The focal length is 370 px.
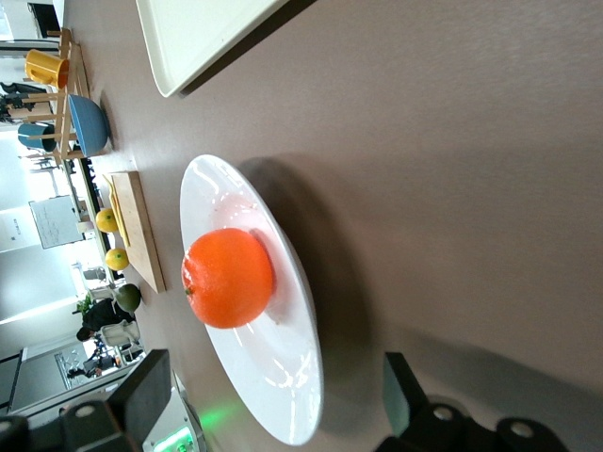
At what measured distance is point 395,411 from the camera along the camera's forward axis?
0.129 m

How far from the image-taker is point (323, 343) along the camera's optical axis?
25.1cm

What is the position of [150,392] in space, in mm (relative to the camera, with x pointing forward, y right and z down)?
(129, -55, 59)

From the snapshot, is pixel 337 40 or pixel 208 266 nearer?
pixel 337 40

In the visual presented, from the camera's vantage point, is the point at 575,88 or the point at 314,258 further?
the point at 314,258

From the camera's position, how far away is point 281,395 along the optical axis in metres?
0.286

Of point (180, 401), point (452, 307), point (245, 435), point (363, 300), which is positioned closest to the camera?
point (452, 307)

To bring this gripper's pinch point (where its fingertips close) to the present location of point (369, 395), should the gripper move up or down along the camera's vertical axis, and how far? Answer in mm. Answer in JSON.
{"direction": "down", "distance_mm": 42}

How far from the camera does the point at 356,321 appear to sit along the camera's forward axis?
212 millimetres

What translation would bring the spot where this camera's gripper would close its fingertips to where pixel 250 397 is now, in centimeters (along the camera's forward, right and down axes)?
(15.7, -3.7, 9.1)

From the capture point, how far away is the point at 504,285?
0.132m

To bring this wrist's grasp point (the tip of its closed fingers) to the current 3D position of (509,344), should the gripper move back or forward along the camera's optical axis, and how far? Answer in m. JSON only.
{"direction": "back", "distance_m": 0.028}

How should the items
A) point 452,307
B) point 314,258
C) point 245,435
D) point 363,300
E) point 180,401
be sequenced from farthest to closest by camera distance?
1. point 180,401
2. point 245,435
3. point 314,258
4. point 363,300
5. point 452,307

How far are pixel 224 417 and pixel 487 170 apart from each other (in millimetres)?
565

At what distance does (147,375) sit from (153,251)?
605 millimetres

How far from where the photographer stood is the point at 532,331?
12.7cm

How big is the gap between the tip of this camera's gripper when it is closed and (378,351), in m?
0.066

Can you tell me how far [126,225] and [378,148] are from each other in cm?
79.9

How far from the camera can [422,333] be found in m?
0.172

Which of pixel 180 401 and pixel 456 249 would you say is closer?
pixel 456 249

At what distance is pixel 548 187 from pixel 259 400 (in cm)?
27.9

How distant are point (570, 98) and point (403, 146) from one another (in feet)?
0.203

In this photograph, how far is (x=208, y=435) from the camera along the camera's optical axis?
2.352ft

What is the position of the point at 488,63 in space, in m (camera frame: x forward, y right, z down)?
(0.118, 0.060, -0.053)

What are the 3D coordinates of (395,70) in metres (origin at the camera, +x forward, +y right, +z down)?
(0.148, 0.037, -0.064)

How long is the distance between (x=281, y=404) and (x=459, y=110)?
0.248 metres

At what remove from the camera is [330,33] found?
0.173 meters
